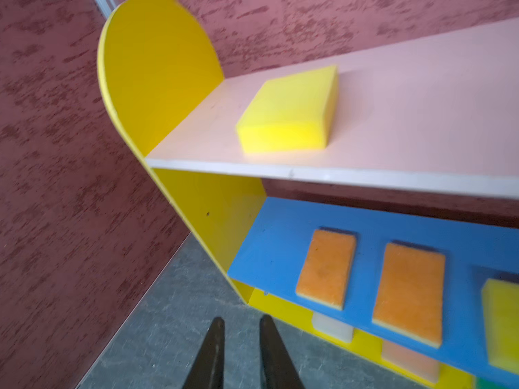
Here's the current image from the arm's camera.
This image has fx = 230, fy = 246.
Operator: does the blue board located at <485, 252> fall within 0.7 metres of gripper tips
Answer yes or no.
Robot: Yes
Operator: does the yellow sponge located at <286, 118> fall within 0.18 metres of gripper tips
Answer yes or no.
Robot: Yes
